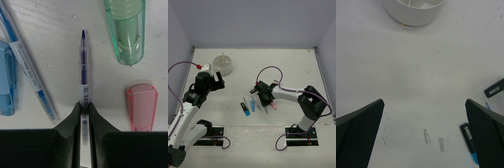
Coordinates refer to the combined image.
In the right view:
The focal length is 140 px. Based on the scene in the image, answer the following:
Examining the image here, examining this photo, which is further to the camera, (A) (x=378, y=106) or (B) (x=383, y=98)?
(B) (x=383, y=98)

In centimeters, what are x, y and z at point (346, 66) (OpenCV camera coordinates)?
(-16.4, -3.9, 31.9)

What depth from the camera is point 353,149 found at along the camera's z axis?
95mm

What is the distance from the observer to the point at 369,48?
12.99 inches

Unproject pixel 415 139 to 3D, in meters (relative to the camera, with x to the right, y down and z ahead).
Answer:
(-0.009, 0.135, 0.329)

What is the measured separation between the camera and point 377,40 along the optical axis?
33.4cm

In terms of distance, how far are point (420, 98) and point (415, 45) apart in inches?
5.26

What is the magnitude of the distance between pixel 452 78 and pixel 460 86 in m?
0.03

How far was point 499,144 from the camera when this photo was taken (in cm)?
7.4

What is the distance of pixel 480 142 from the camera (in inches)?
4.03

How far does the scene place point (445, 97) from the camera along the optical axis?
34.8 centimetres

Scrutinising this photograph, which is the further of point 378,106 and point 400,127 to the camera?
point 400,127

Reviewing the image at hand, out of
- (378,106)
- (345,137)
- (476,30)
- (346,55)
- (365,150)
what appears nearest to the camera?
(345,137)

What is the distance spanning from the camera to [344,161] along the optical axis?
0.282 ft

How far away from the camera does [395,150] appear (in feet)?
1.05

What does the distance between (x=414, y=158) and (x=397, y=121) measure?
9.8 cm

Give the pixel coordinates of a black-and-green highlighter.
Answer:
(500, 87)

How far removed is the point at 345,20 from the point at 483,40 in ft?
1.17
